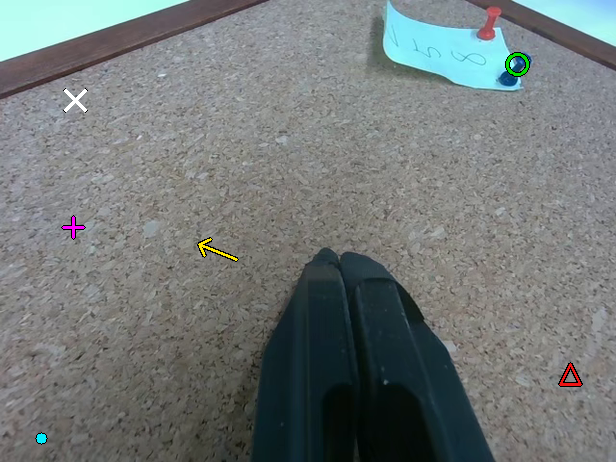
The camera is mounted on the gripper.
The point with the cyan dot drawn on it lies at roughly 7.8 cm from the camera.
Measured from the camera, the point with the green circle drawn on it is 15.8 cm away.
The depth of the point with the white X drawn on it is 13.5 cm.
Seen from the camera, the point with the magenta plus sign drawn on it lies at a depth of 10.6 cm.
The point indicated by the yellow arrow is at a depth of 10.7 cm.
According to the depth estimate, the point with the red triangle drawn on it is 9.6 cm from the camera.
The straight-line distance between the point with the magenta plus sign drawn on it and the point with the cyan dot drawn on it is 5.3 cm.
